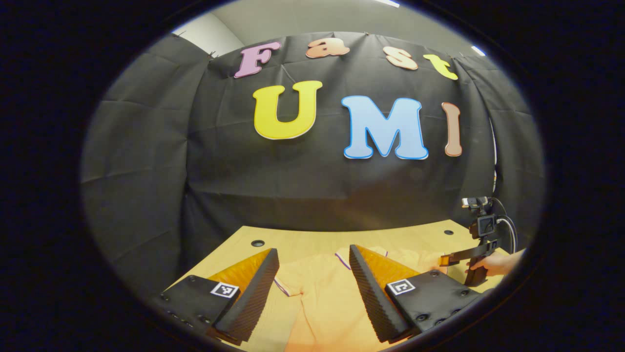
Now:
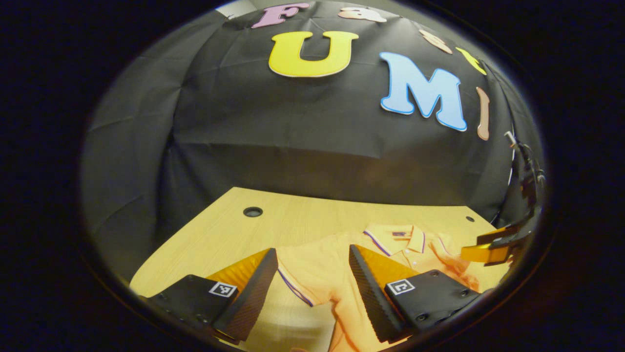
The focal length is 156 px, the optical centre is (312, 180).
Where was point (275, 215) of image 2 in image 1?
[274, 245]
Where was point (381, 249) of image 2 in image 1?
[343, 266]
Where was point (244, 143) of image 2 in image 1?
[247, 193]
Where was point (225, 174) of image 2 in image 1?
[235, 216]
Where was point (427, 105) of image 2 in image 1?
[385, 144]
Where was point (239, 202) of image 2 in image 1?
[247, 237]
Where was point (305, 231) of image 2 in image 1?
[292, 255]
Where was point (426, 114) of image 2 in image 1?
[384, 154]
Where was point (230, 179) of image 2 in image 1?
[239, 220]
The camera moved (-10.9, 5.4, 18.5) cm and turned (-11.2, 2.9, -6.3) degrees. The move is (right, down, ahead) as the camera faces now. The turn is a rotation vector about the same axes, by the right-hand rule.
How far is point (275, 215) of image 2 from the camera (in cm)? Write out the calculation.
In image 1: (274, 245)
Lens distortion: too large to triangulate
Estimated depth ~ 39.9 cm
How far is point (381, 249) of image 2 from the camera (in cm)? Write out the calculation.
In image 1: (343, 266)
Lens distortion: too large to triangulate
Estimated depth ~ 29.8 cm
